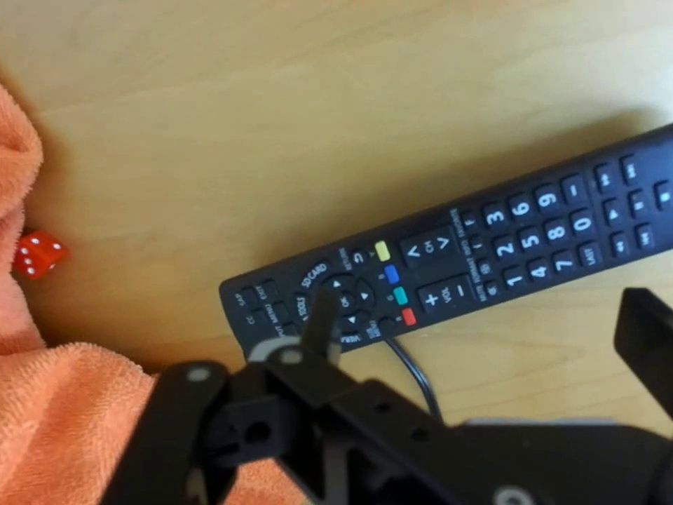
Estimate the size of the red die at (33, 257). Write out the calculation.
Actual size ≈ 2.2 cm
Edge pixels: (20, 273), (52, 236)
Apparent size = √((52 - 20)² + (273 - 236)²) = 49 px
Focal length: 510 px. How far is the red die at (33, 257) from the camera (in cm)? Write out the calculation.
Distance = focal length × actual size / apparent size = 510 × 2.2 / 49 = 22.9 cm
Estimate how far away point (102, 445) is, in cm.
22.1
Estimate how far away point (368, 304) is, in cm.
22.0
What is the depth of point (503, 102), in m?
0.216
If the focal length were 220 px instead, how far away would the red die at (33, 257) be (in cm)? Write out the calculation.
Distance = focal length × actual size / apparent size = 220 × 2.2 / 49 = 9.9 cm
